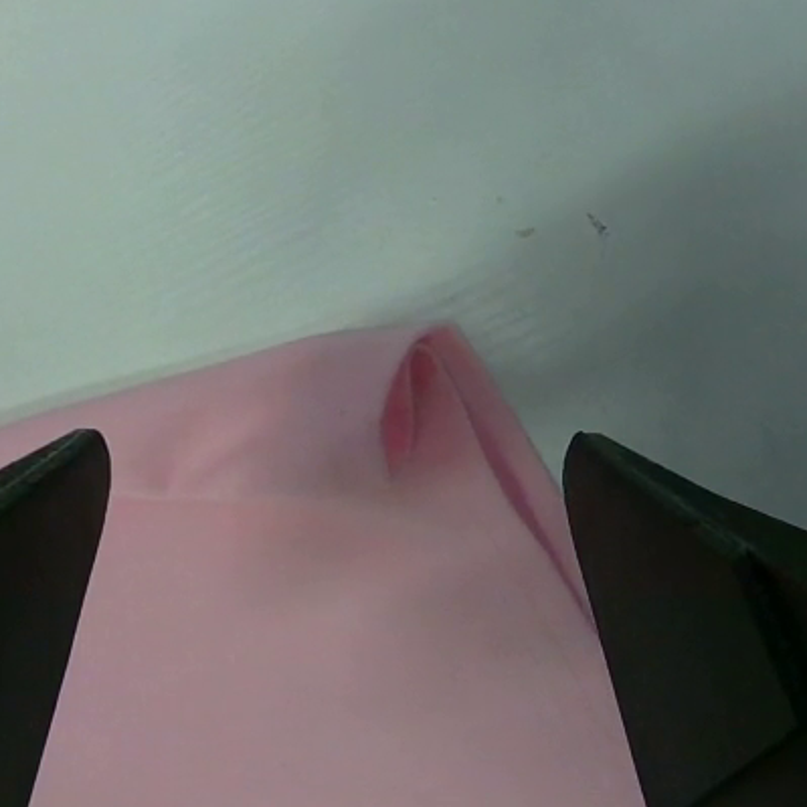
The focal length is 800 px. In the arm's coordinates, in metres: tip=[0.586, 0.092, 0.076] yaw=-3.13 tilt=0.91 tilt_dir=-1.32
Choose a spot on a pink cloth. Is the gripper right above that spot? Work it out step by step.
Pink cloth: at (336, 632)
Spot straight below the gripper: (393, 409)
Error right in the picture ≈ -0.016 m
Error up in the picture ≈ -0.061 m
Picture right, in the arm's axes = (cos(yaw), sin(yaw)) = (cos(-3.13), sin(-3.13)) = (-1.000, -0.012)
Picture up, in the arm's axes = (-sin(yaw), cos(yaw)) = (0.012, -1.000)
Move = error right * picture right + error up * picture up = -0.016 * (-1.000, -0.012) + (-0.061) * (0.012, -1.000) = (0.015, 0.061) m
Target = tip + move = (0.586, 0.092) + (0.015, 0.061) = (0.601, 0.153) m
Distance to move = sqrt(0.015^2 + 0.061^2) = 0.063 m
Lined up (within 0.02 m)? 0.063 >= 0.02, so no
